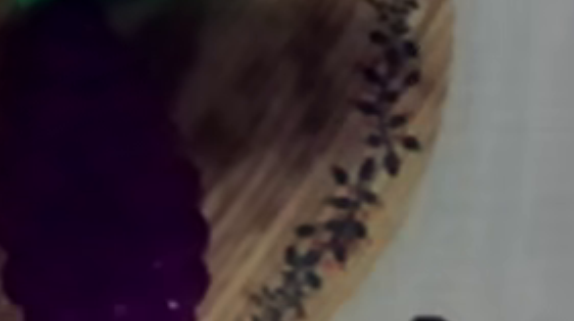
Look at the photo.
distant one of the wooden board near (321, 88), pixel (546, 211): pixel (546, 211)
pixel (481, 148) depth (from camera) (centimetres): 29.3
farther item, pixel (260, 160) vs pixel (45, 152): pixel (260, 160)
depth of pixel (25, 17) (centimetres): 23.7
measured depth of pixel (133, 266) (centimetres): 21.7
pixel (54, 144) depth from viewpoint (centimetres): 21.0
